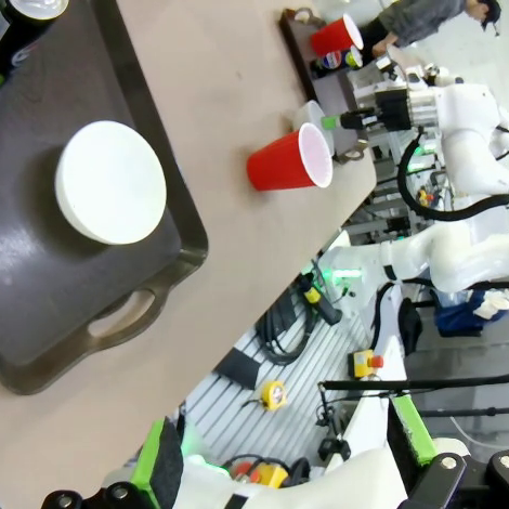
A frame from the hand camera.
- Is it wrong to say that the cup near (x=297, y=161) sits right of the black can near (x=17, y=22) from the camera's point of view?
- no
- If the cup near (x=297, y=161) were pulled directly toward the black can near (x=17, y=22), would it move to the right or left in the image?
- left
